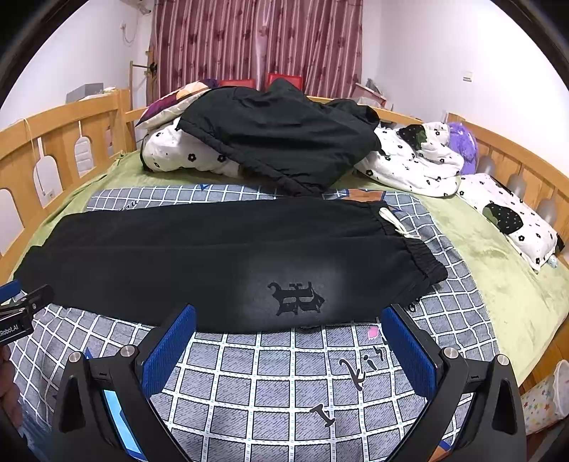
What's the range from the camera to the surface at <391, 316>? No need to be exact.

10 cm.

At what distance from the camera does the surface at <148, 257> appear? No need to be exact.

31 cm.

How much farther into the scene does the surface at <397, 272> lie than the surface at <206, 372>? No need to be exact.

11 cm.

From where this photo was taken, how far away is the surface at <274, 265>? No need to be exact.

32 cm.

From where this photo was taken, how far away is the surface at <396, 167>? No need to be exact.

69 cm.

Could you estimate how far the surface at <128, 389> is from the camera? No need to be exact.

4 cm.

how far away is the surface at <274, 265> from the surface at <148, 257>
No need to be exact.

21 cm.

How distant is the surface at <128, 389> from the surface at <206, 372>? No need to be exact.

20 cm.

